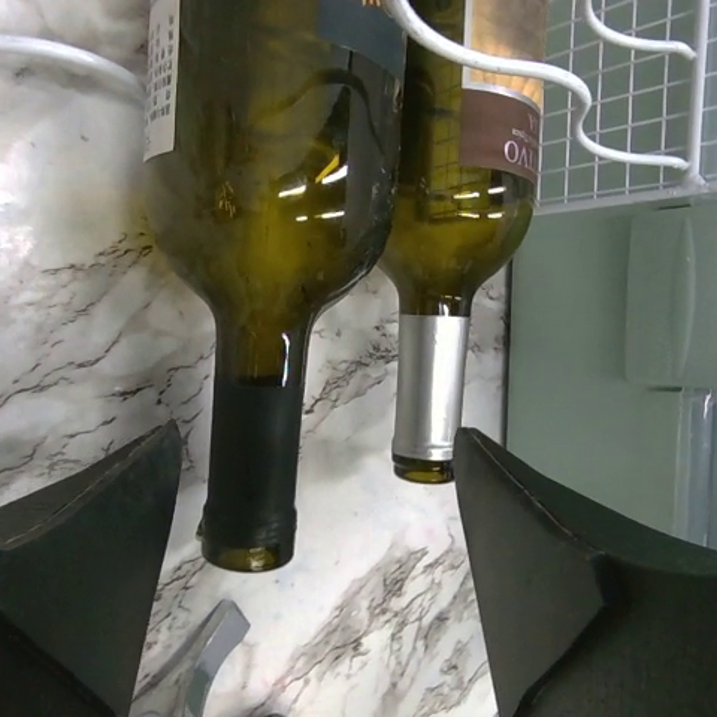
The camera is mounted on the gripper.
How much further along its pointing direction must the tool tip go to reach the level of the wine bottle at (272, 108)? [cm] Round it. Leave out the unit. 6
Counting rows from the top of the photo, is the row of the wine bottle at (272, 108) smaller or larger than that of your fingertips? smaller
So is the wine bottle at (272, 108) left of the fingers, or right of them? left
